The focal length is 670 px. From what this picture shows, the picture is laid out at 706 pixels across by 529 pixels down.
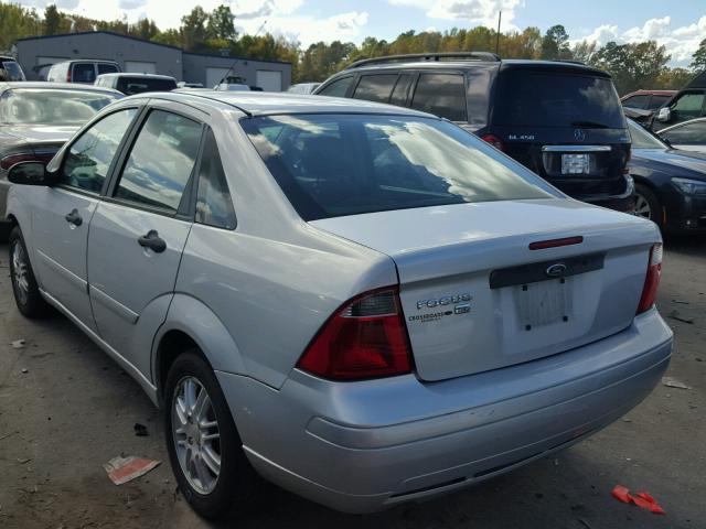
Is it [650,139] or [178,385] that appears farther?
[650,139]

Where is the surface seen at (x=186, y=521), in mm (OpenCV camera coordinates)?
(-668, 1036, 2678)

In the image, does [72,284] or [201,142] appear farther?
[72,284]

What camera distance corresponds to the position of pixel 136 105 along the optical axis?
348 centimetres

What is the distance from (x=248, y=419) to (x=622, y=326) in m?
1.50

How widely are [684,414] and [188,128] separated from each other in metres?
3.07

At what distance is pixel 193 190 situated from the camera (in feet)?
9.08

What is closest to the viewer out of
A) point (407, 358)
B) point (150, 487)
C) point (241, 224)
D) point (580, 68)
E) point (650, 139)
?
point (407, 358)

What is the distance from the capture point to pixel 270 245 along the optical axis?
2285 millimetres

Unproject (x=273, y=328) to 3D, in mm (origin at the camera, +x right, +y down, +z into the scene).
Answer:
(-258, 209, 2150)

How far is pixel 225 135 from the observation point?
271 cm

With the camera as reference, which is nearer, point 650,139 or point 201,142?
point 201,142

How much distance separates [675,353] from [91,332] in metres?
3.83

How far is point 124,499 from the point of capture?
2.82 m

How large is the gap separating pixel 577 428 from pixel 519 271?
0.64 metres

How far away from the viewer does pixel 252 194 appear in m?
2.47

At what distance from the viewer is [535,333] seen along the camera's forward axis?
2.30m

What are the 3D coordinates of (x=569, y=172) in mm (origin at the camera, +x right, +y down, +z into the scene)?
(1926, -819, 5914)

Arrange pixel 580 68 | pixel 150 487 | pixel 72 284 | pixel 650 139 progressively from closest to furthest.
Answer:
pixel 150 487, pixel 72 284, pixel 580 68, pixel 650 139

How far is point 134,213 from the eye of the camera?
3100 millimetres

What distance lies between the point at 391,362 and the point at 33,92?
7.29 meters

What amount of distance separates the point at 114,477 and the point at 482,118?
4.19 m

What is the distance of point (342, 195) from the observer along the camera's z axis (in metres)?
2.58
